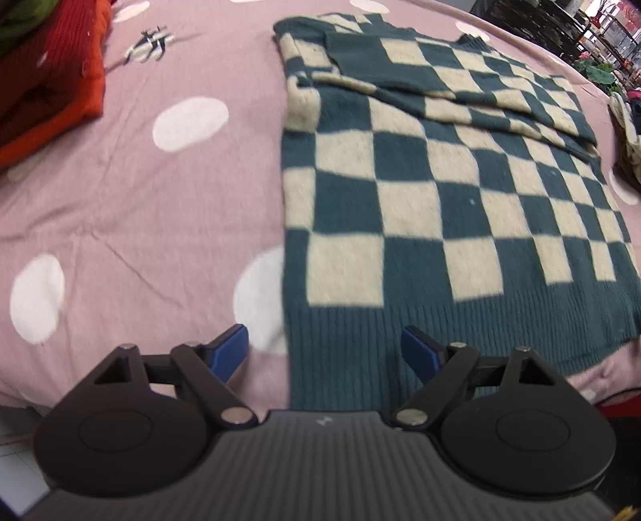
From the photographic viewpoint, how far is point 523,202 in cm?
24.1

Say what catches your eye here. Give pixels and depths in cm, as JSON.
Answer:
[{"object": "pink polka-dot bedspread", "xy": [140, 209], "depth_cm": 19.9}]

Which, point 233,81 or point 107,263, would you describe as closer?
point 107,263

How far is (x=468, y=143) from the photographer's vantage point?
0.258 metres

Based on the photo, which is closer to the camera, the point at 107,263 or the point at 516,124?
the point at 107,263

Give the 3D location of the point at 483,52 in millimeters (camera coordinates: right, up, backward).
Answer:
(241, 308, -310)

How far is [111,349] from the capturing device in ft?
0.531

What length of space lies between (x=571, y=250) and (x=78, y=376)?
449 mm

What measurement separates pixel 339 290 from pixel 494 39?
1.927ft

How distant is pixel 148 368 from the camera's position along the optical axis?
0.085 meters

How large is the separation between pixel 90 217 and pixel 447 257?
28.8cm

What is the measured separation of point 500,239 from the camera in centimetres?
22.3

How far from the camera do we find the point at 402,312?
0.194m

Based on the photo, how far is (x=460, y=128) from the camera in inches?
10.44

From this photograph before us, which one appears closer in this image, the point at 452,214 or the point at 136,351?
the point at 136,351

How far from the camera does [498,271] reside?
0.213 metres

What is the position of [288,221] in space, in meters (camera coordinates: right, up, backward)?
(-0.023, 0.028, -0.210)

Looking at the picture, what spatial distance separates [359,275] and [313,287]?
33 millimetres
